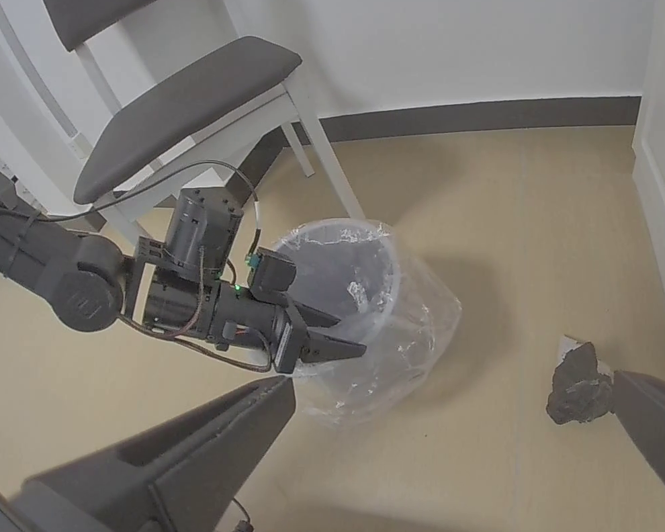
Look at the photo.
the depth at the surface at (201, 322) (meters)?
~0.304 meters

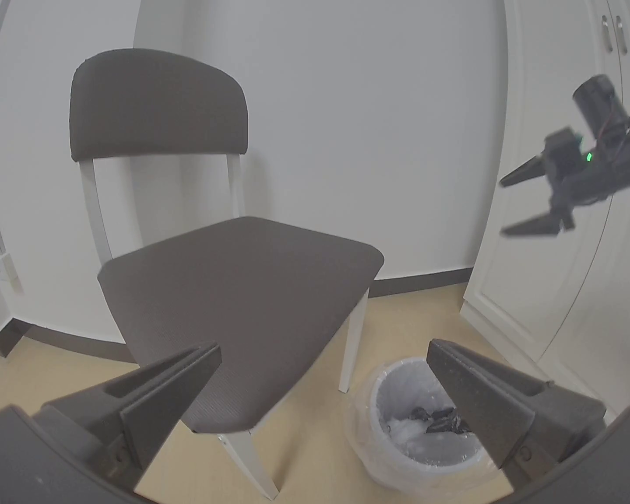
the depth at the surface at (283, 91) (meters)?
~0.588 meters

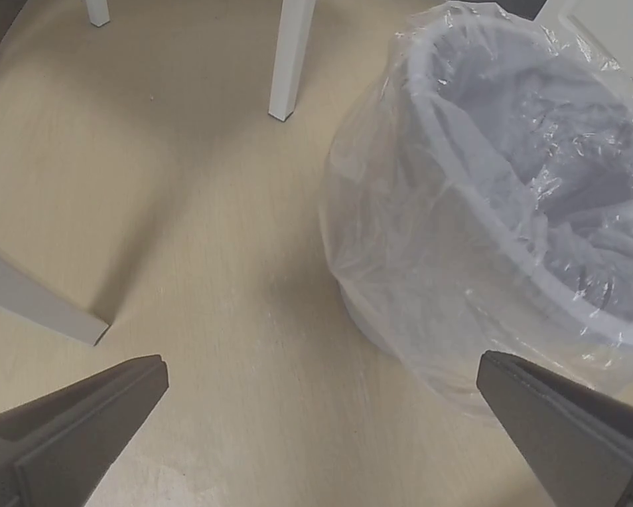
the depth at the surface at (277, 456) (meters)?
~0.285 meters

